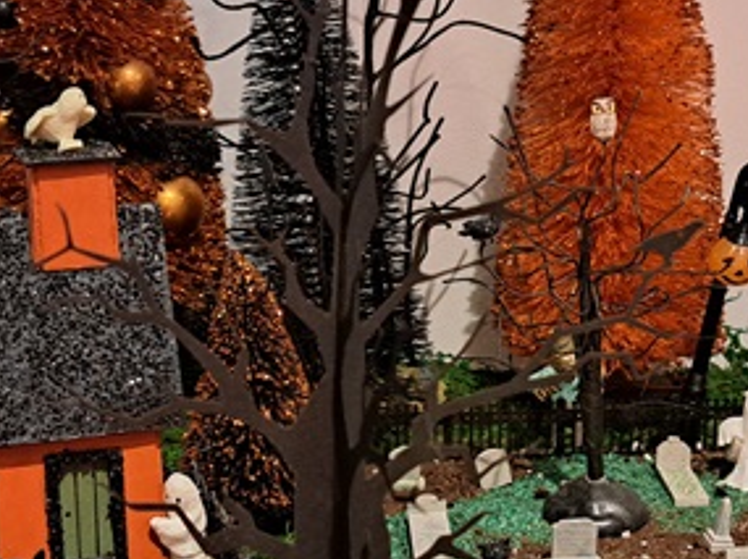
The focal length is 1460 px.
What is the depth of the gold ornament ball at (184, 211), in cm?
64.5
